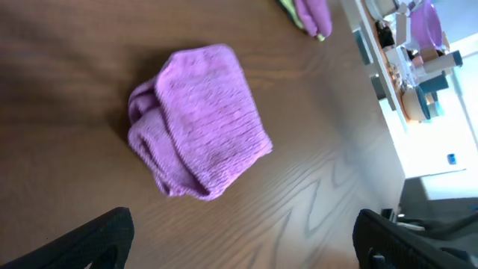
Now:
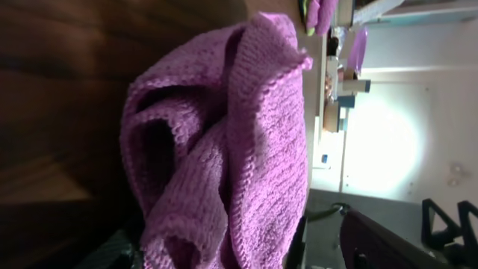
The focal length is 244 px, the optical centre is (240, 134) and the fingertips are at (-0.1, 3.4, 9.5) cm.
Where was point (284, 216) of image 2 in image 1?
[231, 150]
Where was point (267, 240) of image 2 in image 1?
[213, 159]
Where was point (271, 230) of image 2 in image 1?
[217, 155]
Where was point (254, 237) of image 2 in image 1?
[203, 156]
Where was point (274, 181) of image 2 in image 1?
[218, 130]
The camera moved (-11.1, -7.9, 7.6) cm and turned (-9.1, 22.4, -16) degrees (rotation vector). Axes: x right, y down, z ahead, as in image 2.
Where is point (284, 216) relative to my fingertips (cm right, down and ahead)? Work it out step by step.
Match in image 1: (231, 150)
Lens distortion: small
Corrected for the turn = (231, 150) rotated by (9.1, -22.4, 16) degrees = (131, 93)
Parallax in x = 131 - 284 = -153 px
Pixels from centre = 131 - 240 = -109 px
Depth = (focal length × move right - pixels from centre × move ahead) / parallax = (244 × (-11.1) - (-109) × 7.6) / (-153) = (-2708.4 - (-828.4)) / (-153) = -1880 / (-153) = 12.3 cm
Right of the camera = (x - centre x) × depth / focal length = (284 - 240) × 12.3 / 244 = 2.2 cm
Down from the camera = (y - centre y) × depth / focal length = (216 - 134) × 12.3 / 244 = 4.1 cm
Offset = (right, down, depth) - fingertips = (2.2, 4.1, 12.3) - (-0.1, 3.4, 9.5) = (2.3, 0.7, 2.8) cm
If I closed now, would that point be between the fingertips? no
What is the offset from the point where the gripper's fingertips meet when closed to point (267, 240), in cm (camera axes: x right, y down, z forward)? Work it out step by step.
Match in image 1: (213, 159)
Lens distortion: small
Corrected for the turn = (213, 159) rotated by (9.1, -22.4, 16) degrees = (106, 97)
Parallax in x = 106 - 267 = -161 px
Pixels from centre = 106 - 240 = -134 px
Depth = (focal length × move right - pixels from centre × move ahead) / parallax = (244 × (-11.1) - (-134) × 7.6) / (-161) = (-2708.4 - (-1018.4)) / (-161) = -1690 / (-161) = 10.5 cm
Right of the camera = (x - centre x) × depth / focal length = (267 - 240) × 10.5 / 244 = 1.2 cm
Down from the camera = (y - centre y) × depth / focal length = (240 - 134) × 10.5 / 244 = 4.6 cm
Offset = (right, down, depth) - fingertips = (1.2, 4.6, 10.5) - (-0.1, 3.4, 9.5) = (1.3, 1.2, 1.0) cm
If I closed now, would that point be between the fingertips? maybe
